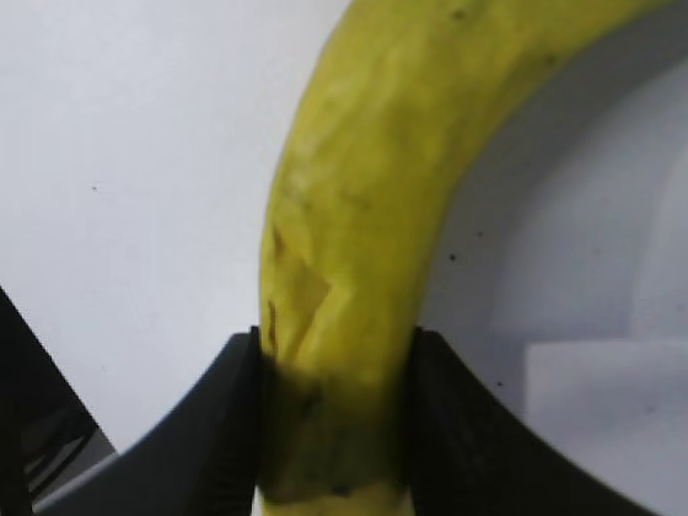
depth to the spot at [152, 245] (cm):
16.6
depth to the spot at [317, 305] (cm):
9.6
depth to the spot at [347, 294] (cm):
9.6
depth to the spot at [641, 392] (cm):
13.8
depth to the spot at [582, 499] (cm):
6.7
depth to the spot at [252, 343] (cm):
11.0
